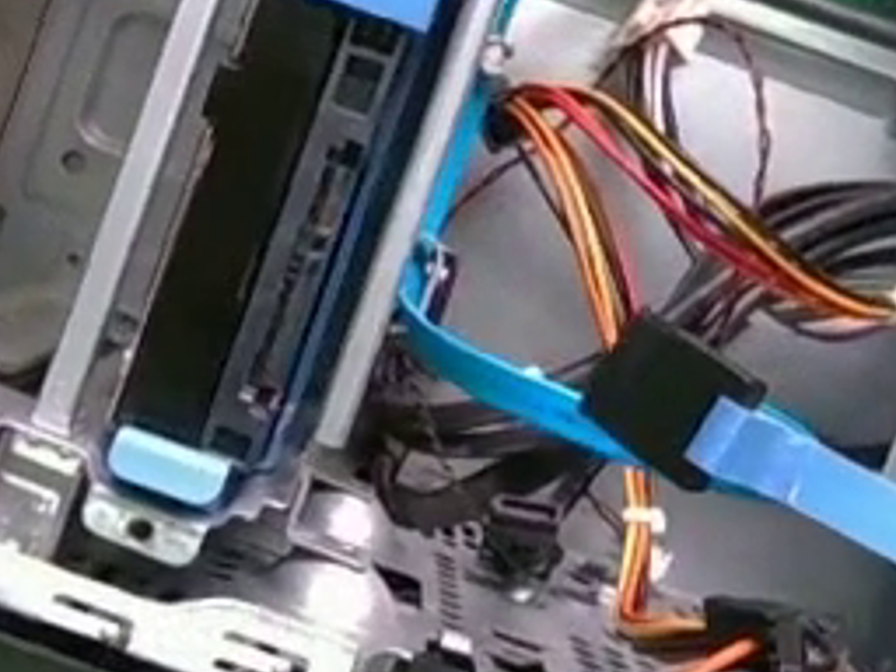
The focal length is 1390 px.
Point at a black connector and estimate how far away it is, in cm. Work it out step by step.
Position in the image: (656, 393)
Edge pixels: (635, 449), (703, 347)
Size in the image = √((703 − 635)² + (449 − 347)²) = 123 px
Actual size ≈ 1.3 cm
Depth = focal length × actual size ÷ size in the image = 1390 × 1.3 ÷ 123 = 14.7 cm
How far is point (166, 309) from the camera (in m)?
0.200
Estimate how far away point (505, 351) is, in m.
0.349
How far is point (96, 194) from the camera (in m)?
0.351
